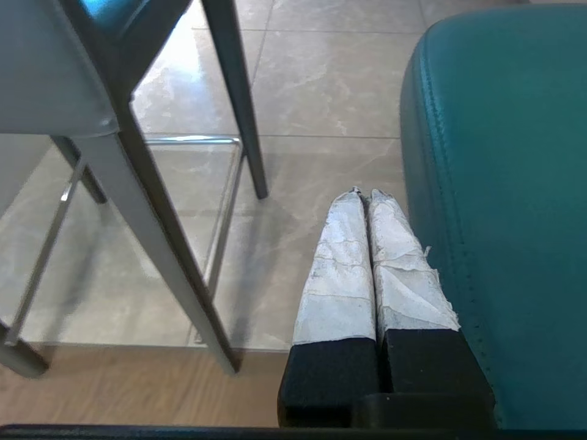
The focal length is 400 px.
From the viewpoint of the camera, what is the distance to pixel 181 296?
0.542 m

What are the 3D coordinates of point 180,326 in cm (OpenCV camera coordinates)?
(-22.3, 21.2, 81.0)

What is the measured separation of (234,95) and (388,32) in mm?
945

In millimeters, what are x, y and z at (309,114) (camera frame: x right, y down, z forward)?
(49, -318, 1198)

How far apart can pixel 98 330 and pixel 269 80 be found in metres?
0.904

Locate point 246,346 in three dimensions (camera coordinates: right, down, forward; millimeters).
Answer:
(-90, 245, 774)

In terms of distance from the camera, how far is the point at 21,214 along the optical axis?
1029 mm

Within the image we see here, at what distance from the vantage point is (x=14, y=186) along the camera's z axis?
1064mm

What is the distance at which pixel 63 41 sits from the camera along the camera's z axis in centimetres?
28.7

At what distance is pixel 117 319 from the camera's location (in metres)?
0.830

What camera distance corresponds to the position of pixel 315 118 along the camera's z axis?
117.9 cm

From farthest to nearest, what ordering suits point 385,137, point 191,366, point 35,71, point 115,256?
point 385,137 > point 115,256 > point 191,366 > point 35,71

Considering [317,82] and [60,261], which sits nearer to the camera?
[60,261]

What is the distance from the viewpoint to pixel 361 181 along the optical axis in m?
1.011

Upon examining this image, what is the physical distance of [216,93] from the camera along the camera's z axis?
4.313 ft

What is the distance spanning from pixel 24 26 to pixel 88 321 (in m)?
0.696

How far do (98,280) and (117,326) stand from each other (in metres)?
0.127

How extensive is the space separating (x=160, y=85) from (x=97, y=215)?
0.557 m

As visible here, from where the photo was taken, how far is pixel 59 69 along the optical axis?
0.969ft

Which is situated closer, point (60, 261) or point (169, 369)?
point (169, 369)

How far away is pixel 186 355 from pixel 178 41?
1.204 metres

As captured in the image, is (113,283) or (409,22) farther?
(409,22)

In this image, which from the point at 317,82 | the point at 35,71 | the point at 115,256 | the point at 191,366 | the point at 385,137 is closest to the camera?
the point at 35,71
